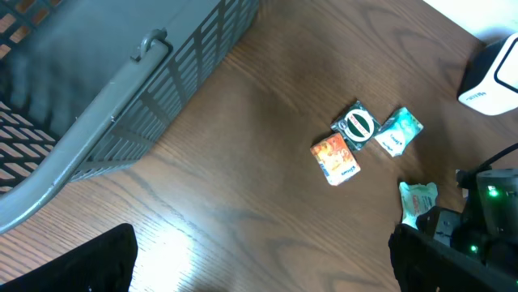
Which direction, left or right, aligns the end effector with the basket @ [87, 116]? -> left
am i left of the packet @ [401, 128]
Yes or no? -> Yes.
How far are the gripper fingertips from the package @ [332, 153]? In inches, please. Just the number. -> 13.9
State the up/down offset of the basket @ [87, 116] from the gripper's pointing line in the gripper's frame. In inches, please. -> 0.6 up
Estimate how much forward motion is left before the fingertips come level with the packet @ [401, 128]. In inches, please. Just the number. -> 13.7
In the approach direction, what's the distance between the fingertips and the basket @ [87, 116]? In inches, please. Just the number. -> 3.6
